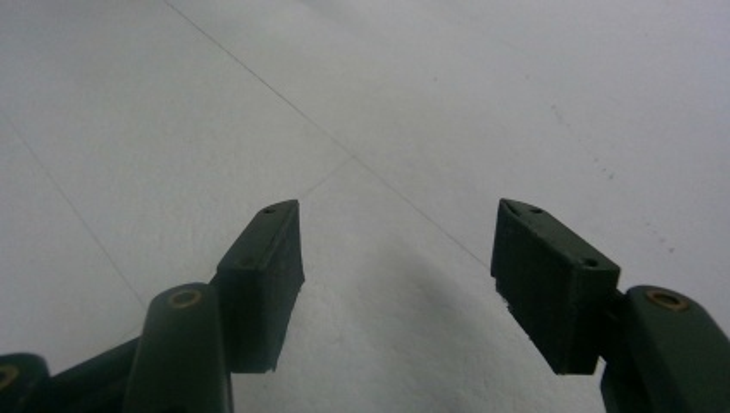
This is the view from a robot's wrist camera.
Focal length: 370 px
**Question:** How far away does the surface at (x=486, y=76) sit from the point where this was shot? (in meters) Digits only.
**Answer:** 0.183

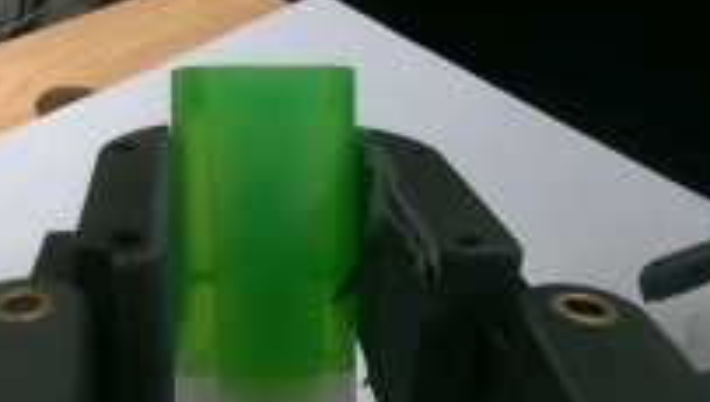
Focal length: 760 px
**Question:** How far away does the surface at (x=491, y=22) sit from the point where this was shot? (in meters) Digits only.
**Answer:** 1.213

